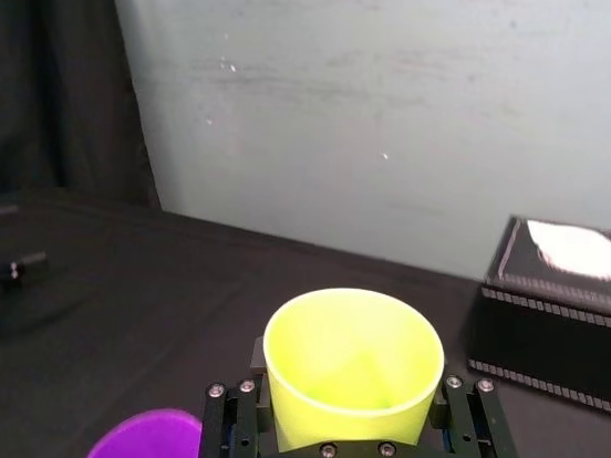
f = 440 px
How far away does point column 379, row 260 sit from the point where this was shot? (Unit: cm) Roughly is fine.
Looks like 53 cm.
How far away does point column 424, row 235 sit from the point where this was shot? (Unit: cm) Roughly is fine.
Looks like 78 cm.
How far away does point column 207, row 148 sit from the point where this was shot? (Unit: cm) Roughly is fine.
Looks like 97 cm.
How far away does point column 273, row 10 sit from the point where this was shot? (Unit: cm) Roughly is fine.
Looks like 75 cm.
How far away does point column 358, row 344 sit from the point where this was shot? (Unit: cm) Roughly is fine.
Looks like 18 cm.
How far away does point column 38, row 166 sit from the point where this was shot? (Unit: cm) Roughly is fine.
Looks like 84 cm.
